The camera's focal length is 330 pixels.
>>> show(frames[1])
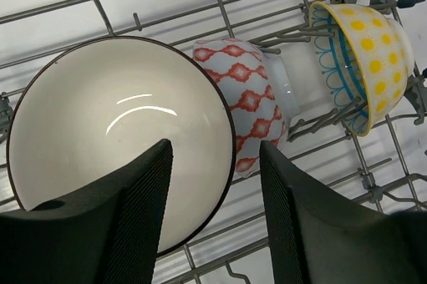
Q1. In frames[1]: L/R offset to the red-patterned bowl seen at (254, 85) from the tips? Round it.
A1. Right 1in.

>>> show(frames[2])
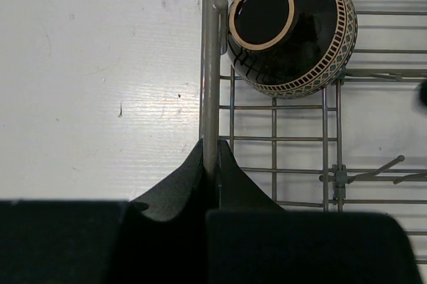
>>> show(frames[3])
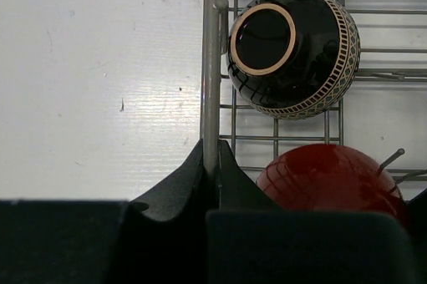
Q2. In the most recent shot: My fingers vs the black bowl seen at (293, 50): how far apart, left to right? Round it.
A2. Right 2in.

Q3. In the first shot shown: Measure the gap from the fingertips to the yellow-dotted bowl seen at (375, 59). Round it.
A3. Approximately 6in.

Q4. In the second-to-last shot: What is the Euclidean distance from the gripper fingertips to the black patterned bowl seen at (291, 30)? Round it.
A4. Approximately 4in.

